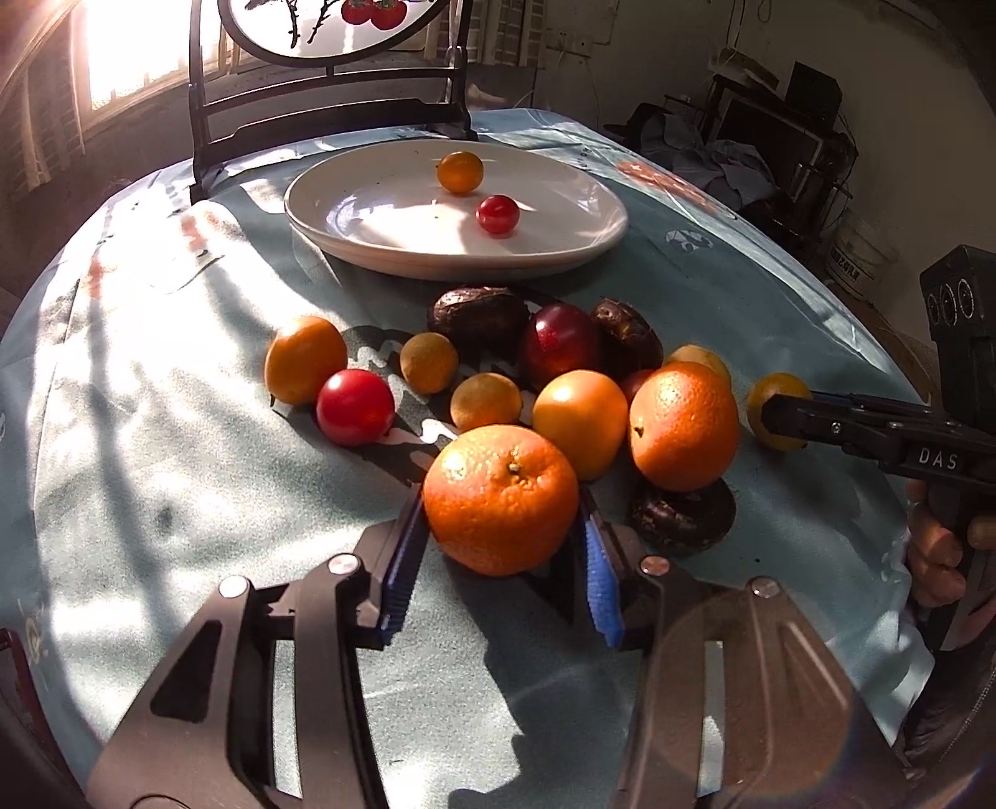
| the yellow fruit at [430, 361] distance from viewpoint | 16 cm |
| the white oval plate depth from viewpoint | 27 cm |
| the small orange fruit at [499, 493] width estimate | 4 cm |
